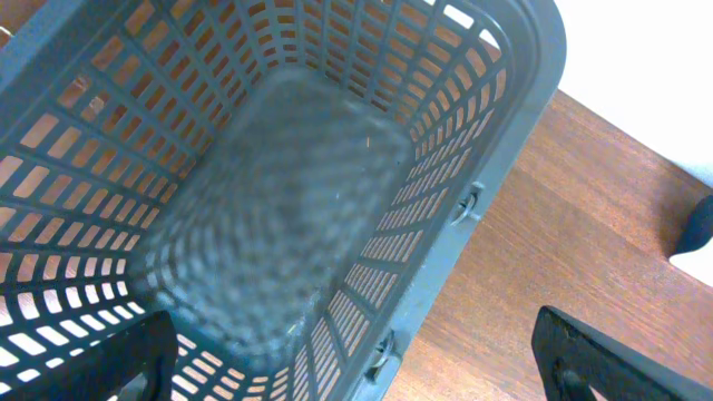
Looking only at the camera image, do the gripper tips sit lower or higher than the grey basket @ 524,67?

lower

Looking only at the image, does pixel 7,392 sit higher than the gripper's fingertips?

no

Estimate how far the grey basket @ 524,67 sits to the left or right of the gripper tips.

right by 11.1 centimetres

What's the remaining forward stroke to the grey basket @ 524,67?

18.5 centimetres

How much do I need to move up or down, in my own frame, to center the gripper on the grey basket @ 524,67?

up by 4.7 centimetres

